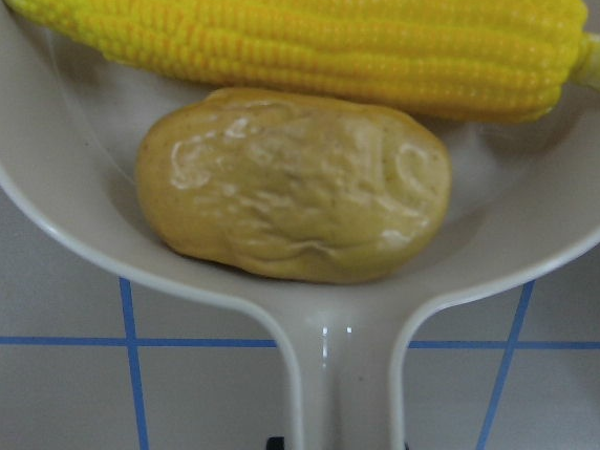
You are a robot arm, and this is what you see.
Q: will need to grip the shiny wrinkled potato, how wide is it
A: Close to 0.054 m.
Q: Give me a length estimate for the shiny wrinkled potato.
A: 0.091 m, roughly.
